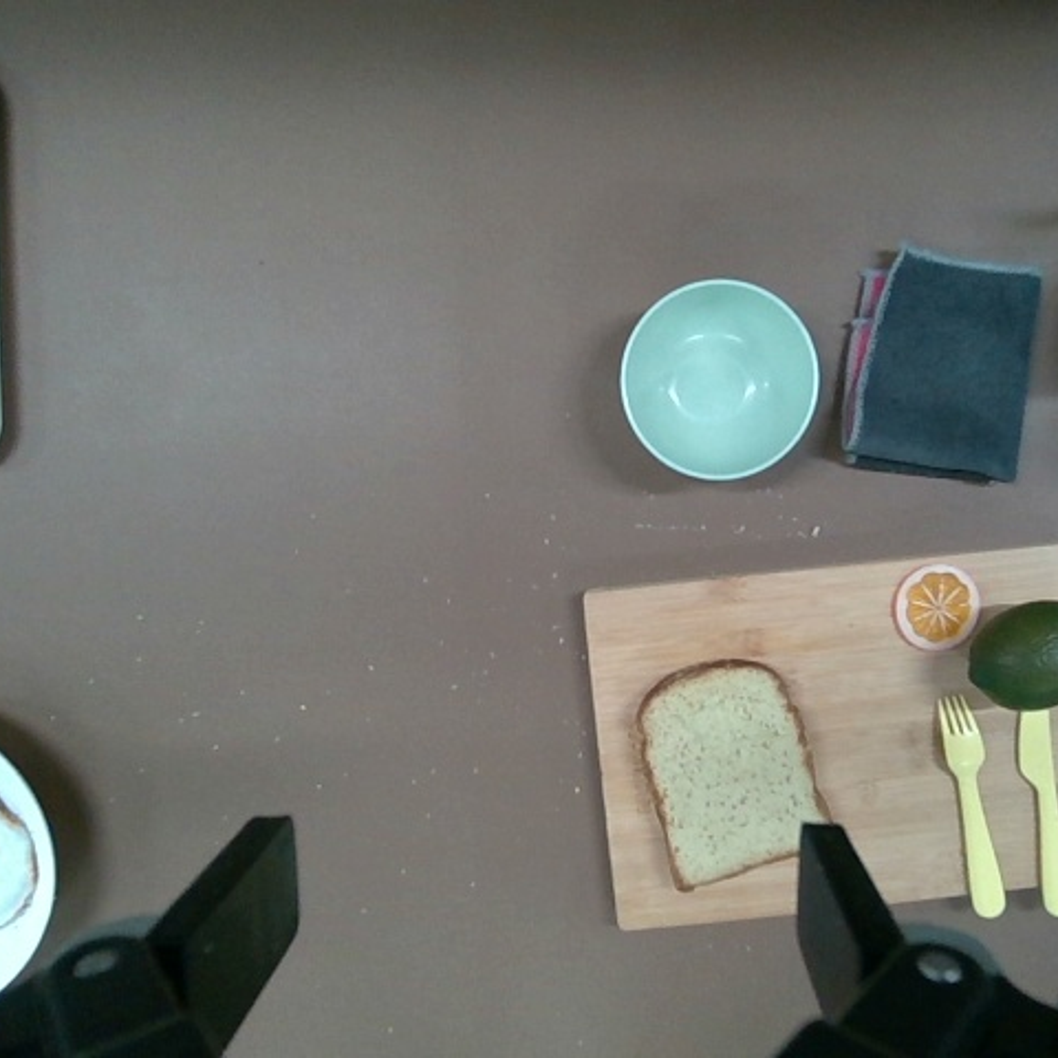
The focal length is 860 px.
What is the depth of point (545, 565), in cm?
57.8
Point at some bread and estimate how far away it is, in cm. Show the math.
Location: (735, 794)
Opposite edges: (697, 667), (757, 865)
Span in the image = sqrt((757 - 697)^2 + (865 - 667)^2) = 207 px
Real span ≈ 14.0 cm
Depth = focal length * real span / span in the image = 860 * 14.0 / 207 = 58.2 cm
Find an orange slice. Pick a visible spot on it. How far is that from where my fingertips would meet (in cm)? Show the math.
Where the fingertips would meet: at (555, 843), depth ≈ 16.4 cm
Orange slice: at (937, 600), depth ≈ 56.3 cm
Ahead = object depth - fingertip depth = 56.3 - 16.4 = 39.9 cm
Right of the fingertips ≈ 22.7 cm
Down from the fingertips ≈ -1.5 cm
Straight-line distance = sqrt(ahead^2 + right^2 + down^2) = sqrt(39.9^2 + 22.7^2 + (-1.5)^2) = 45.9 cm
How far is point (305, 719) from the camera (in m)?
0.586
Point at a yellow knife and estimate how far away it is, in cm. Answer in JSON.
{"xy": [1034, 726], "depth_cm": 57.1}
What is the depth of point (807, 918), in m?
0.143
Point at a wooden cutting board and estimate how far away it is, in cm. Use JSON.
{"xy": [862, 688], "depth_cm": 57.2}
